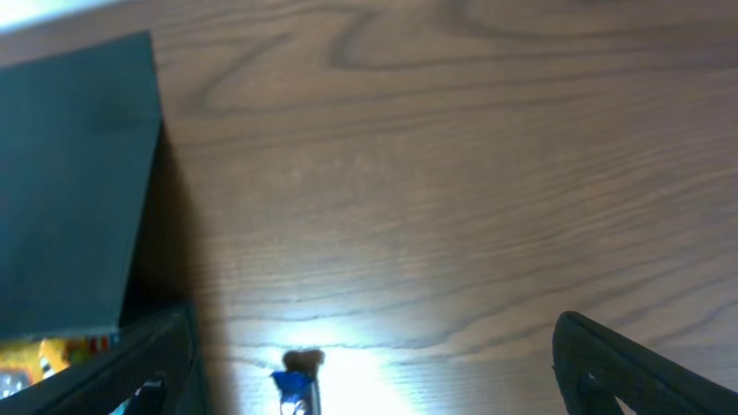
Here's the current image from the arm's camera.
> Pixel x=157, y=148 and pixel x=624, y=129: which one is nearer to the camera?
pixel x=624, y=129
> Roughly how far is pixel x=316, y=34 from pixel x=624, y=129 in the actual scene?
24.6 centimeters
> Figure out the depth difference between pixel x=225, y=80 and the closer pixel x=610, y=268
4.7 centimeters
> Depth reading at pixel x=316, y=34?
30.5 centimeters
